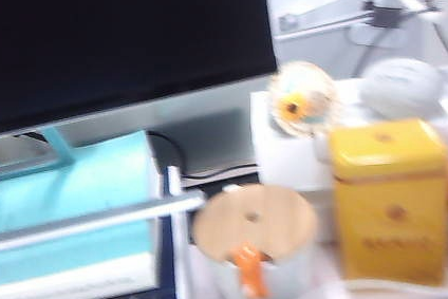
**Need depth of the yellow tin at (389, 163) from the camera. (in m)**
0.366 m

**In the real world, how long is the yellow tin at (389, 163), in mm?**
135 mm

